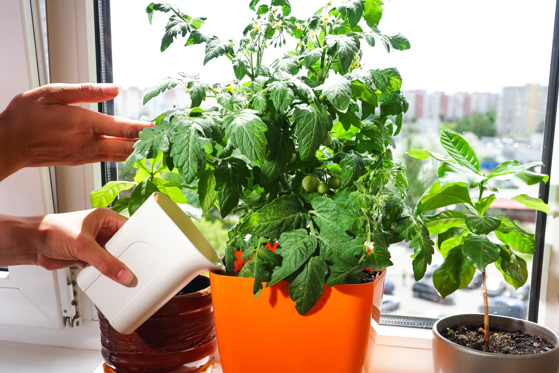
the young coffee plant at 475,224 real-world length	28cm
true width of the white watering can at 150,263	9cm
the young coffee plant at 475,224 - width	16cm
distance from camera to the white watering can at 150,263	59cm
